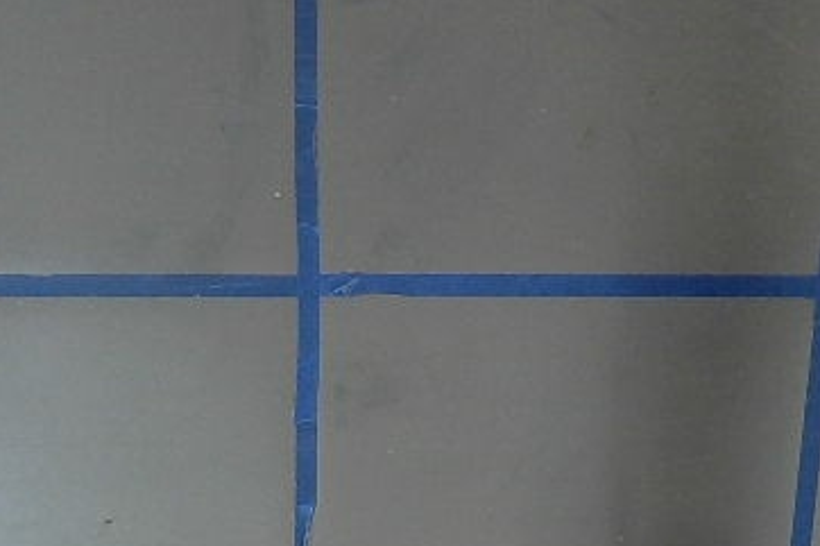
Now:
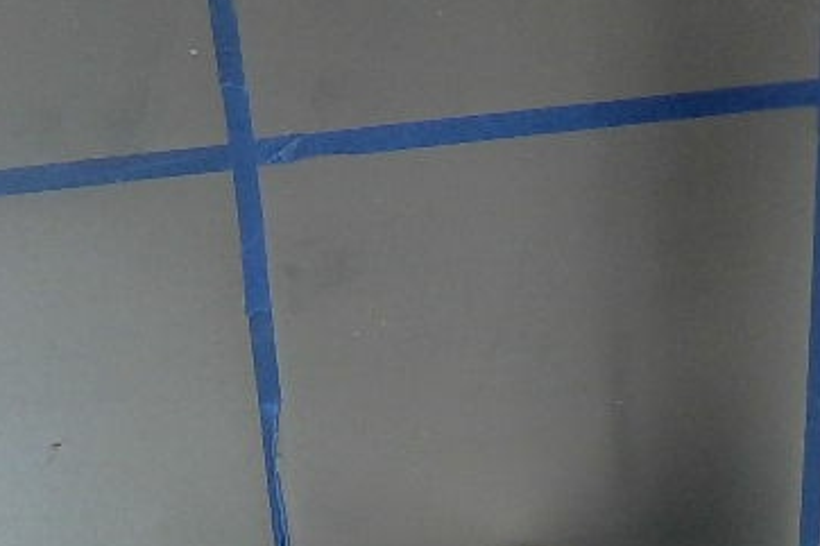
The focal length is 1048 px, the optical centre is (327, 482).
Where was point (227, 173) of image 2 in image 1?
[294, 299]
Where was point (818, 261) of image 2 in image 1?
[807, 433]
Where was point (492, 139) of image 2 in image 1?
[528, 296]
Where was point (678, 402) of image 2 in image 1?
[673, 544]
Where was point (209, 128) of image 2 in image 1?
[282, 259]
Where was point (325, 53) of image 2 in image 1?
[390, 208]
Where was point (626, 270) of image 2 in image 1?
[636, 422]
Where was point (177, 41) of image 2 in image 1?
[264, 184]
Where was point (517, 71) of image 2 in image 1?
[555, 241]
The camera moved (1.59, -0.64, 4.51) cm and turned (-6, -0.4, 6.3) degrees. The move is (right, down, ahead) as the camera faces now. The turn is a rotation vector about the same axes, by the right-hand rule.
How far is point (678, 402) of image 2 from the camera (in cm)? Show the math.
Match in image 1: (673, 544)
Lens distortion: small
With the camera's turn undone = (673, 544) rotated by (6, 0.4, -6.3) degrees = (680, 395)
Parallax in y = 395 - 402 = -7 px, too small to triangulate
Depth ≈ 46.0 cm
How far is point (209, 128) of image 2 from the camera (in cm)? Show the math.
Match in image 1: (282, 259)
Lens distortion: small
With the camera's turn undone = (282, 259) rotated by (6, 0.4, -6.3) degrees = (257, 148)
Parallax in x = 257 - 209 = 48 px
Pixels from centre = 257 - 327 = -70 px
Depth = (focal length × move right - pixels from centre × move ahead) / parallax = (1048 × 1.59 - (-70) × 4.51) / 48 = (1666.32 - (-315.7)) / 48 = 1982.02 / 48 = 41.3 cm
